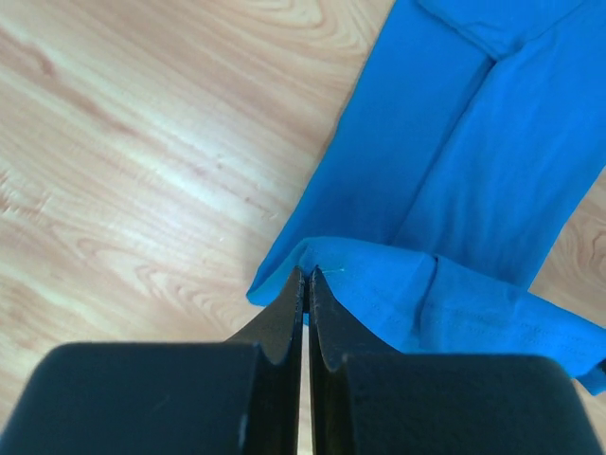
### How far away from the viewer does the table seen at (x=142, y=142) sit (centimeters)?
Roughly 24.3 centimeters.

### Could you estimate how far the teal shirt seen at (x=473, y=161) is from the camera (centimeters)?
Its depth is about 24.8 centimeters.

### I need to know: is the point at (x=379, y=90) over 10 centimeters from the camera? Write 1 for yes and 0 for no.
1

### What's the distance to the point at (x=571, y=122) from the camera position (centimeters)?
The camera is 24.7 centimeters from the point at (x=571, y=122).

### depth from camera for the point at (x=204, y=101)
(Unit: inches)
The camera is 9.5 inches from the point at (x=204, y=101).

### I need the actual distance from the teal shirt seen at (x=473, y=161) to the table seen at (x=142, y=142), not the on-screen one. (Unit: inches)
About 8.7 inches.

